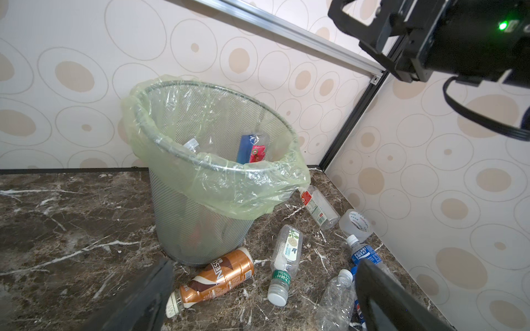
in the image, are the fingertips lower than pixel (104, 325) no
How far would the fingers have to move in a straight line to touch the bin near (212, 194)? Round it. about 5 inches
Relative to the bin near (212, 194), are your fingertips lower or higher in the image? lower
